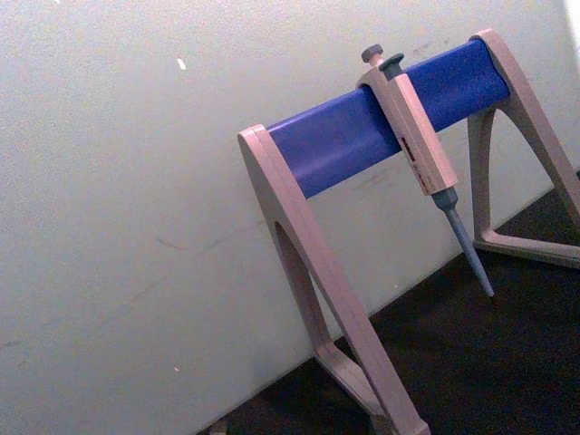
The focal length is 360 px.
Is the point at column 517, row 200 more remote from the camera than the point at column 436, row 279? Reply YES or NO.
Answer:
YES
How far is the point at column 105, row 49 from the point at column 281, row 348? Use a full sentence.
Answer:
The real-world distance between the point at column 105, row 49 and the point at column 281, row 348 is approximately 36.4 centimetres.
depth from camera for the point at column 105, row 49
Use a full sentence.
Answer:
The z-distance from the camera to the point at column 105, row 49 is 31.8 centimetres.
